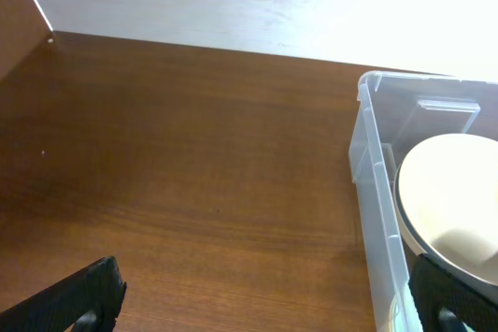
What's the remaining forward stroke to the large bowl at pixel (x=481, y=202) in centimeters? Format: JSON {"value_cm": 28.2}
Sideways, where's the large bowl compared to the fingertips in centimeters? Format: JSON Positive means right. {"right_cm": 29.3}
